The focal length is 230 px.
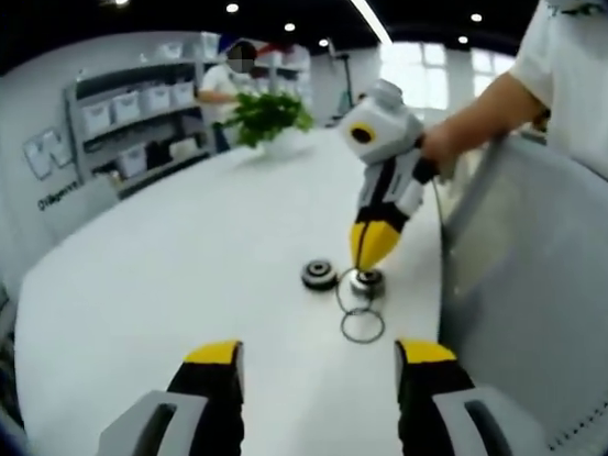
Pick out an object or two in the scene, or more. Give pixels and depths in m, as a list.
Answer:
- potted plant [268,119]: 0.807 m

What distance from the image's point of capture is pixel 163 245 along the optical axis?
41.8 cm

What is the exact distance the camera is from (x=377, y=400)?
0.144 m

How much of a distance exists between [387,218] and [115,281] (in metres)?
0.459

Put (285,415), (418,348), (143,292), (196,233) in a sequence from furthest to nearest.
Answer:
1. (196,233)
2. (143,292)
3. (285,415)
4. (418,348)

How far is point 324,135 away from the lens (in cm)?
142.6

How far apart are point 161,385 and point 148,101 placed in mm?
2348

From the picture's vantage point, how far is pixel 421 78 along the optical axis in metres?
3.689

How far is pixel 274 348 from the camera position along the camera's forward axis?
0.204 metres

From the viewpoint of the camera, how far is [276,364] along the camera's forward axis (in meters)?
0.189

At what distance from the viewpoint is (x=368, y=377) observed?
6.48 inches

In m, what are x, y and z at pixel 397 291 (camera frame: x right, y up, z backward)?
(0.107, -0.073, -0.247)

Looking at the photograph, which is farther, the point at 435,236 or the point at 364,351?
the point at 435,236

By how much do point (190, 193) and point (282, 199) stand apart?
0.369 m

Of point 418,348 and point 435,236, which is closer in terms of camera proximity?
point 418,348

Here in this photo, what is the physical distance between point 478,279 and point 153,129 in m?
2.993

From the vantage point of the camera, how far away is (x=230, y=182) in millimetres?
728

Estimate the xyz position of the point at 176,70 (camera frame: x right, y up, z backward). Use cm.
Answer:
(-142.4, 174.3, -187.2)
